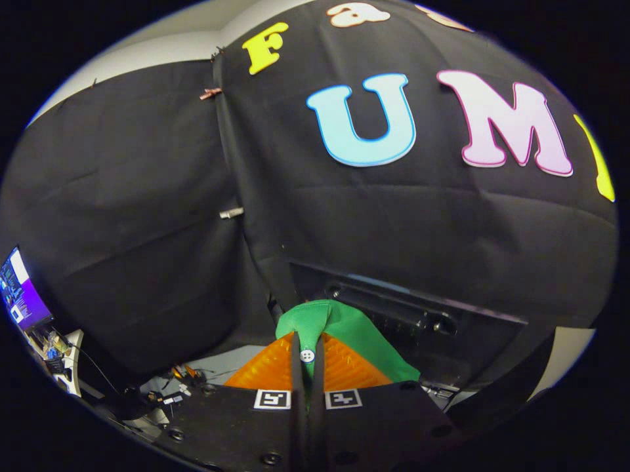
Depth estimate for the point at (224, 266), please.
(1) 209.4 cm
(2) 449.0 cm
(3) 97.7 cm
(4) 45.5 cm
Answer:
(3) 97.7 cm
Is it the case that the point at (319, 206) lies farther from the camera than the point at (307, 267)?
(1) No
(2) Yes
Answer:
(2) Yes
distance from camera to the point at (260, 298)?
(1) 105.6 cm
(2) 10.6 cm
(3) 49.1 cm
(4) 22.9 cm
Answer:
(1) 105.6 cm
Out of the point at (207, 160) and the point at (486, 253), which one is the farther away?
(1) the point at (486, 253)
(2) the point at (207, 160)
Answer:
(2) the point at (207, 160)
